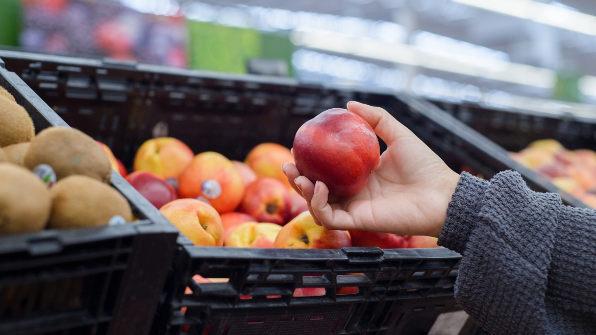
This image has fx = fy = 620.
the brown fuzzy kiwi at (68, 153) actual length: 63 millimeters
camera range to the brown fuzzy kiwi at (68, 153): 471 millimeters
